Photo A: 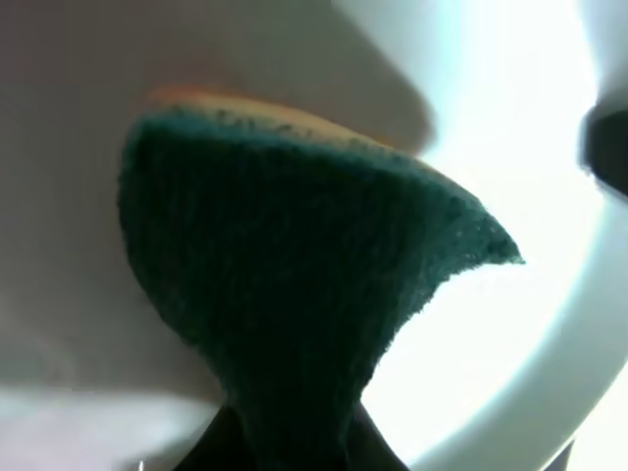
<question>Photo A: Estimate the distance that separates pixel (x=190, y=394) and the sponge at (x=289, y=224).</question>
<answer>The Euclidean distance from pixel (x=190, y=394) to the sponge at (x=289, y=224) measures 5.2 centimetres.</answer>
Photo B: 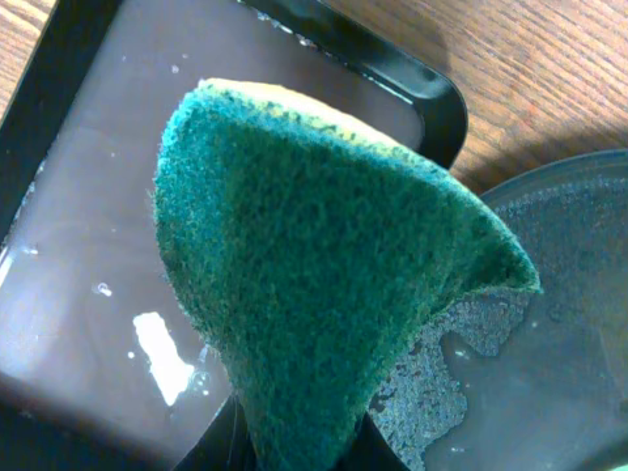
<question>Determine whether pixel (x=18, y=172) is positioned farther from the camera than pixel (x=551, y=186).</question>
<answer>No.</answer>
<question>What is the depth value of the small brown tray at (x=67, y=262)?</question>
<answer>The scene depth at the small brown tray at (x=67, y=262) is 22.4 centimetres.</answer>
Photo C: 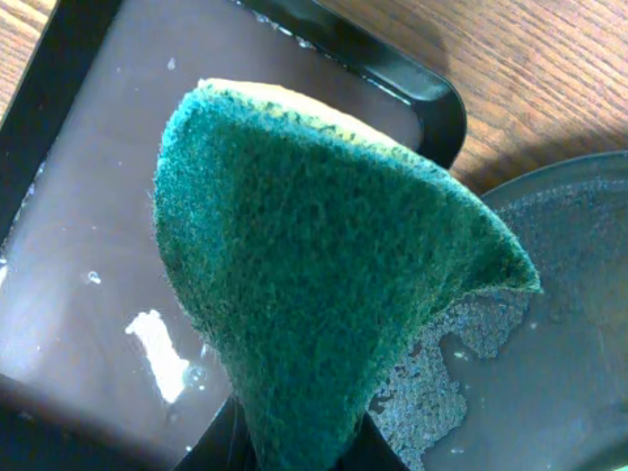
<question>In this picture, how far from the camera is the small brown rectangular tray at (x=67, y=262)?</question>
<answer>From the viewpoint of this photo, the small brown rectangular tray at (x=67, y=262) is 22.4 centimetres away.</answer>
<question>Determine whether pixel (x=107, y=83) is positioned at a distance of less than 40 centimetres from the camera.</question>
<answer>Yes.</answer>
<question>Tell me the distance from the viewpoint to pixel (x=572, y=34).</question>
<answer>The range from the camera to pixel (x=572, y=34) is 24.6 centimetres.</answer>
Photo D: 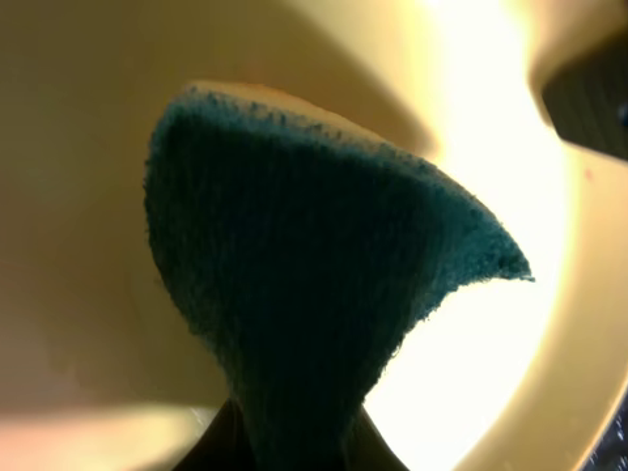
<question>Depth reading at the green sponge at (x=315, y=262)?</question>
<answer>The camera is separated from the green sponge at (x=315, y=262) by 6.4 centimetres.</answer>
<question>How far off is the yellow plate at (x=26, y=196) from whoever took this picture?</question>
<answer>The camera is separated from the yellow plate at (x=26, y=196) by 7.0 centimetres.</answer>
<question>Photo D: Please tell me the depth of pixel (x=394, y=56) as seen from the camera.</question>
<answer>The z-distance from the camera to pixel (x=394, y=56) is 8.4 centimetres.</answer>
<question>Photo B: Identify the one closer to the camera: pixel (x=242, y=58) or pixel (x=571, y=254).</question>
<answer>Looking at pixel (x=242, y=58) and pixel (x=571, y=254), what sits nearer the lens is pixel (x=242, y=58).</answer>
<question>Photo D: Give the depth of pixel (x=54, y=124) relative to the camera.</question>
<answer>Along the camera's viewing axis, pixel (x=54, y=124) is 6.8 centimetres out.</answer>
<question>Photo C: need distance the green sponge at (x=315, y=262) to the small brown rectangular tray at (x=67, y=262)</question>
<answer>The direct distance between the green sponge at (x=315, y=262) and the small brown rectangular tray at (x=67, y=262) works out to 21.1 centimetres.</answer>
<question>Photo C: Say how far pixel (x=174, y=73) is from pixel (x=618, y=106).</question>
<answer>The distance from pixel (x=174, y=73) to pixel (x=618, y=106) is 25.3 centimetres.</answer>
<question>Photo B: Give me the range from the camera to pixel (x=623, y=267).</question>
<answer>The camera sees pixel (x=623, y=267) at a depth of 26.6 centimetres.</answer>
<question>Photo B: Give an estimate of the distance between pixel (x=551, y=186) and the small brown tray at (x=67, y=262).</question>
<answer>The distance from pixel (x=551, y=186) to the small brown tray at (x=67, y=262) is 27.4 centimetres.</answer>
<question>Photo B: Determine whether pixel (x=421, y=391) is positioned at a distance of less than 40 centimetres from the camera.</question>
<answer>Yes.</answer>
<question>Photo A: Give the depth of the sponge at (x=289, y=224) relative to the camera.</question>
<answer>The depth of the sponge at (x=289, y=224) is 7.3 centimetres.</answer>
